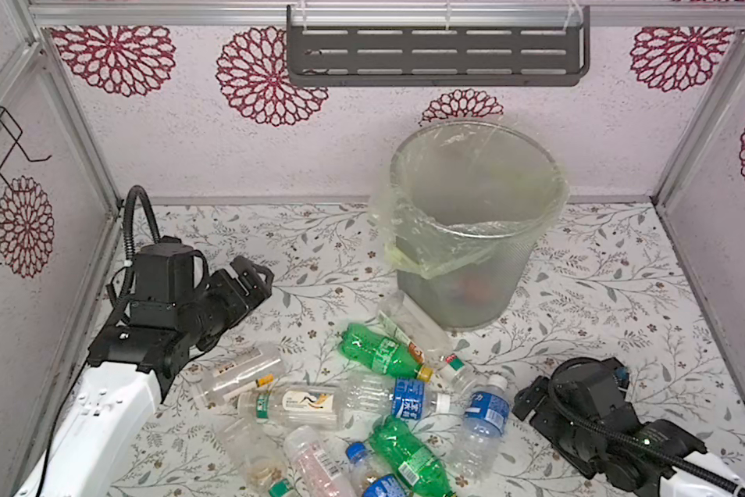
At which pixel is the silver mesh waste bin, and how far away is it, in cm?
(469, 220), 81.2 cm
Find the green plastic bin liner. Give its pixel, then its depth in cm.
(433, 216), 82.0 cm
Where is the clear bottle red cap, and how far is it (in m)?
(322, 464), 0.827 m
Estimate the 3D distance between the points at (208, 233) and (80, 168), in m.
0.282
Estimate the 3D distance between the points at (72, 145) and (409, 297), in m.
0.713
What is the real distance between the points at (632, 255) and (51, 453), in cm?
105.4
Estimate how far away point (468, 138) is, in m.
0.971
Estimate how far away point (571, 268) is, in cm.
113.0
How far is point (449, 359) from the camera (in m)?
0.943
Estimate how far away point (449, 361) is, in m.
0.941
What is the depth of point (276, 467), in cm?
87.5
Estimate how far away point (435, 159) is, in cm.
96.7
